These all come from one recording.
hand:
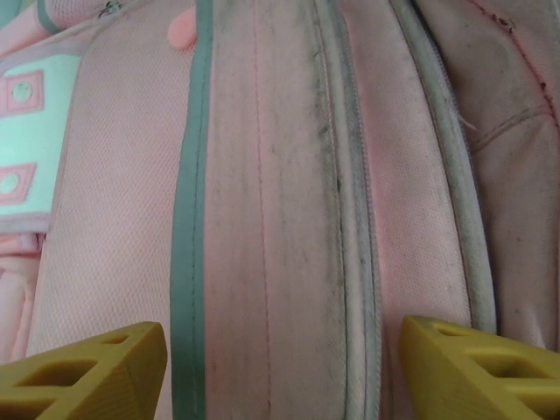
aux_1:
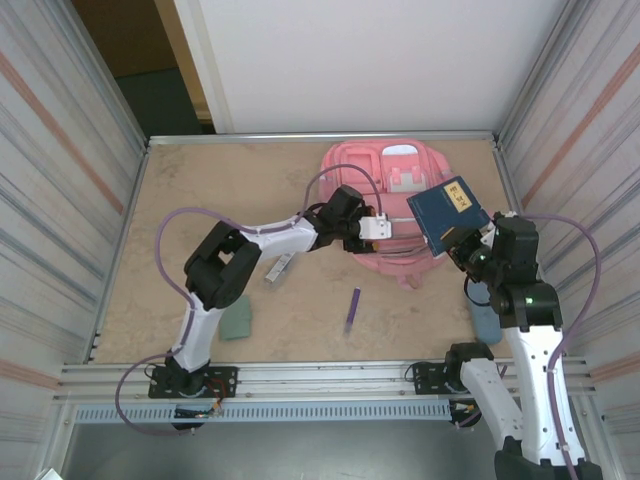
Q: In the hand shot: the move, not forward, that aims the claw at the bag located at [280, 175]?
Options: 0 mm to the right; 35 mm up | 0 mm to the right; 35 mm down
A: 0 mm to the right; 35 mm up
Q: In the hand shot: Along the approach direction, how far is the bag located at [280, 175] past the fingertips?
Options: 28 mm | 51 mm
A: 28 mm
